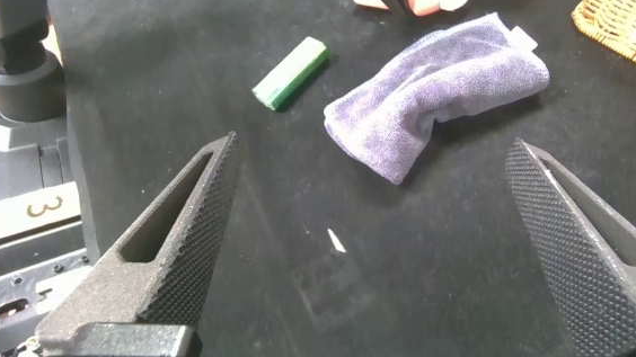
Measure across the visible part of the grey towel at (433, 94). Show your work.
Actual size: about 16.3 cm
Opposite edges: (347, 151), (516, 41)
Size in the image = sqrt((516 - 347)^2 + (151 - 41)^2) = 202 px
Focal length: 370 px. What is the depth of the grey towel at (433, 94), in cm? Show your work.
Depth = focal length * actual size / size in the image = 370 * 16.3 / 202 = 29.9 cm
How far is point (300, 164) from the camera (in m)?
0.32
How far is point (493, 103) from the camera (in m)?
0.28
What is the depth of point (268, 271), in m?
0.28
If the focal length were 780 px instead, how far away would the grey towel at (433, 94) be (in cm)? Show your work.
Depth = focal length * actual size / size in the image = 780 * 16.3 / 202 = 62.9 cm
